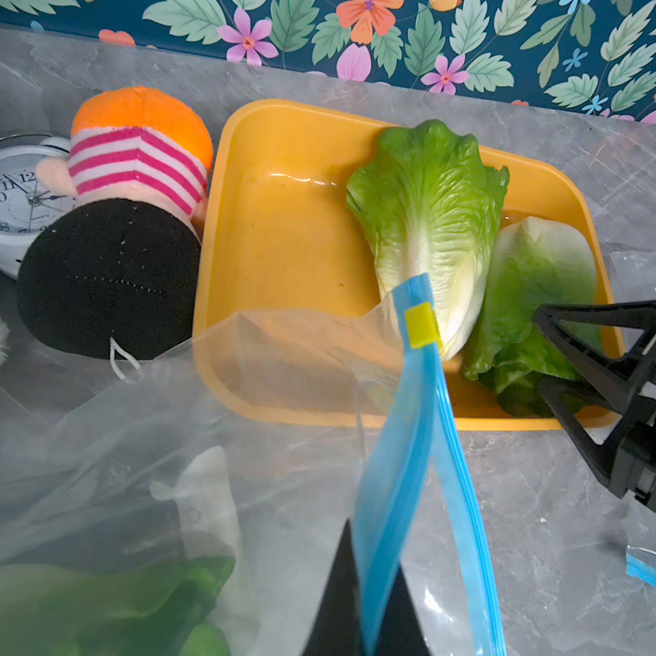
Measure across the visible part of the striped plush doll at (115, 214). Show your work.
True size ≈ 16.4 cm
Opposite edges: (98, 357), (131, 88)
Size in pixels = √((131 - 98)² + (357 - 88)²) = 271 px
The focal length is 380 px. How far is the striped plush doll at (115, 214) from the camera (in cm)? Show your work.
Distance from the camera = focal length × true size / size in pixels = 380 × 16.4 / 271 = 23.0 cm
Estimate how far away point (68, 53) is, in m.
0.360
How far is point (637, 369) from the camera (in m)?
0.193
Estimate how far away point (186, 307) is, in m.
0.241
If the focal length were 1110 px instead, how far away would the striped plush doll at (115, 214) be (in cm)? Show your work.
Distance from the camera = focal length × true size / size in pixels = 1110 × 16.4 / 271 = 67.2 cm
